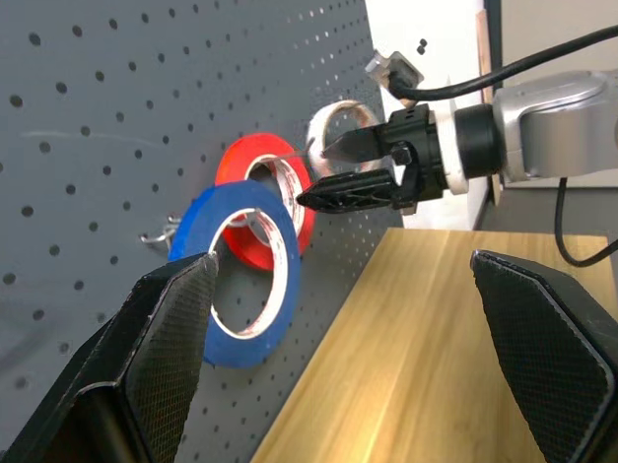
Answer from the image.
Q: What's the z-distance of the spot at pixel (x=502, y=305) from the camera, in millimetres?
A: 90 millimetres
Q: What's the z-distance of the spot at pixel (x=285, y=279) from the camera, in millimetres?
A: 310 millimetres
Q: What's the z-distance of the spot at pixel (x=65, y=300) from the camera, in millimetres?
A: 216 millimetres
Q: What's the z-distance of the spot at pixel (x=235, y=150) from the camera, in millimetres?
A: 299 millimetres
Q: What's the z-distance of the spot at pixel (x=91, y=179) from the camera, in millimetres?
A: 224 millimetres
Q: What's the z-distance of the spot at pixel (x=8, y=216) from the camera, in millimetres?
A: 191 millimetres
